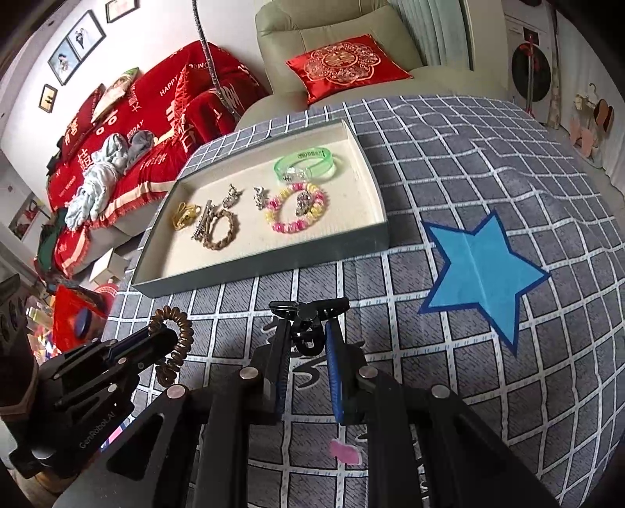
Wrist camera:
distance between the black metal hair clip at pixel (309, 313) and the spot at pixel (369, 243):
9 centimetres
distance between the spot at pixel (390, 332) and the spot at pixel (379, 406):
11 centimetres
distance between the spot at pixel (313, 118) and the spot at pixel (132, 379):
47 centimetres
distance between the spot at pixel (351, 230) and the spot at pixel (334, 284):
5 centimetres
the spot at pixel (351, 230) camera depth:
18 centimetres
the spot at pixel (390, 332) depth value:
16 centimetres
